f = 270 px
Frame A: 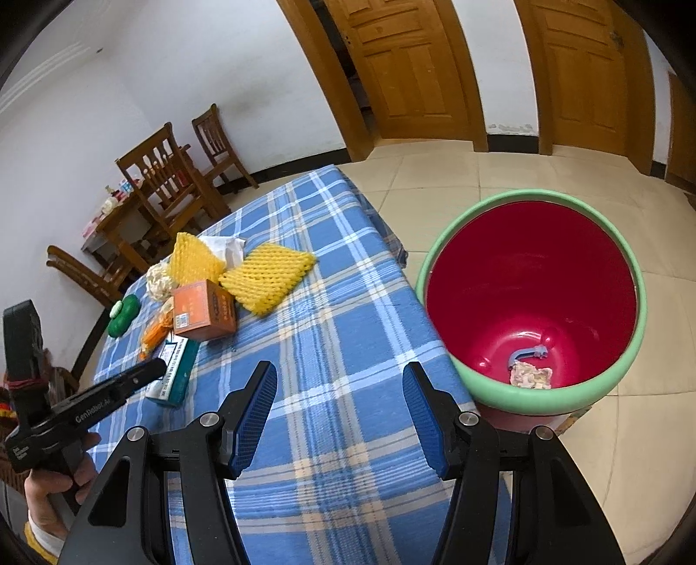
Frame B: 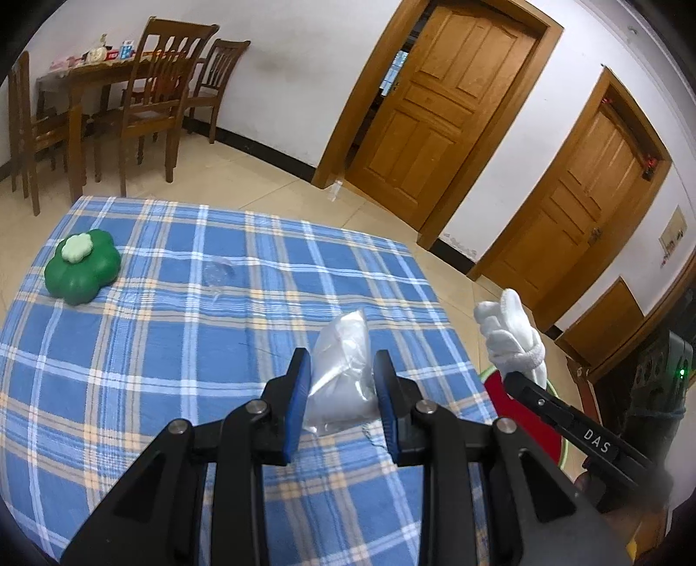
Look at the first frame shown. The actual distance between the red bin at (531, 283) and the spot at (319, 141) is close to 1935 mm.
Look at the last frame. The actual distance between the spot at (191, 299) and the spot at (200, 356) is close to 63 mm.
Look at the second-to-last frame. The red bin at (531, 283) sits 324 mm from the camera.
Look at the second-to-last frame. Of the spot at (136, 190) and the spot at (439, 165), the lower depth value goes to the spot at (136, 190).
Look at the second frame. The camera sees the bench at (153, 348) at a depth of 176 mm.
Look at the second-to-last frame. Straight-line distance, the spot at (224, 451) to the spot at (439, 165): 1699 mm.
